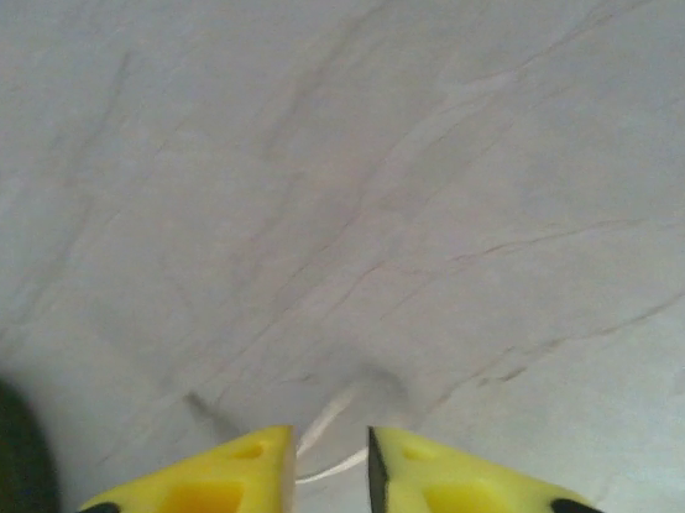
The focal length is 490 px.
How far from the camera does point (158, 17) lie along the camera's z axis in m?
0.302

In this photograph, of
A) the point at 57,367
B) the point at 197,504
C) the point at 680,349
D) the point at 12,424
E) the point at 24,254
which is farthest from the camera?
the point at 24,254

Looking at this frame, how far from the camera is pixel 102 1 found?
319 millimetres

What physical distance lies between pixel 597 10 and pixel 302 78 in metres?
0.144

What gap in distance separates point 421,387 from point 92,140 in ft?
0.814

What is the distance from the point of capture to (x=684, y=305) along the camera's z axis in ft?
0.645

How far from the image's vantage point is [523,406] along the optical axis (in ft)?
0.677

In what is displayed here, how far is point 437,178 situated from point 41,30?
298mm

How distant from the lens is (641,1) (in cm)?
22.2

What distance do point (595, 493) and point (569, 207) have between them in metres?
0.118

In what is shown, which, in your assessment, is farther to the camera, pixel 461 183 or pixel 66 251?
pixel 66 251

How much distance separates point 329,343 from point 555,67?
16.6 centimetres

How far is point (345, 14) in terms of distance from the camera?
0.264 metres

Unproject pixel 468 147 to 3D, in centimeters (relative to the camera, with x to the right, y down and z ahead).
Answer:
(5.9, -5.1, 23.2)

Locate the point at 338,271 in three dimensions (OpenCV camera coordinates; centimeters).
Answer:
(-0.2, 0.7, 24.0)

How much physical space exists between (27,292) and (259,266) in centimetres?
16.1

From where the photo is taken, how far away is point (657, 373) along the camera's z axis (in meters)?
0.195

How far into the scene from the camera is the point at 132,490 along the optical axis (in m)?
0.066

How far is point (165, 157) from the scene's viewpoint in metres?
0.282

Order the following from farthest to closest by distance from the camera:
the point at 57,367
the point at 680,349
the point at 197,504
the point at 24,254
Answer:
the point at 24,254 > the point at 57,367 > the point at 680,349 > the point at 197,504

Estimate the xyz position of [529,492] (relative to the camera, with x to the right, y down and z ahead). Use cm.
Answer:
(2.6, 3.2, 6.6)

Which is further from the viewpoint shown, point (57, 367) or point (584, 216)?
point (57, 367)
